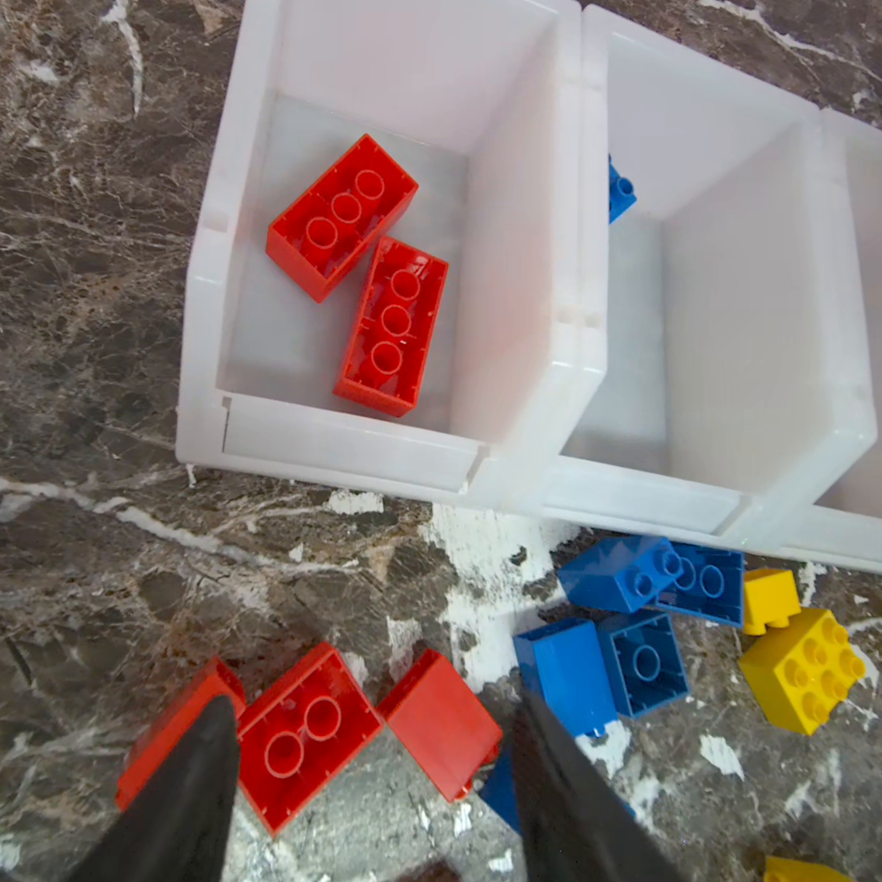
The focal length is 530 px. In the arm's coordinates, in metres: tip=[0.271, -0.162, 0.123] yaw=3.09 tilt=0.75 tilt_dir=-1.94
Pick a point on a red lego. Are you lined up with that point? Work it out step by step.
Red lego: at (307, 729)
Spot straight below the gripper: (282, 642)
Offset right in the image ≈ 0.007 m
Offset up in the image ≈ -0.025 m
Image right, in the arm's axes = (cos(yaw), sin(yaw)) = (cos(3.09), sin(3.09)) = (-0.999, 0.052)
Image up, in the arm's axes = (-sin(yaw), cos(yaw)) = (-0.052, -0.999)
Move = offset right × image right + offset up × image up = 0.007 × (-0.999, 0.052) + (-0.025) × (-0.052, -0.999) = (-0.006, 0.025) m
Target = tip + move = (0.271, -0.162) + (-0.006, 0.025) = (0.265, -0.137) m
Length of the move = √((-0.006)² + 0.025²) = 0.026 m
Lined up (within 0.02 m)? 0.026 ≥ 0.02, so no
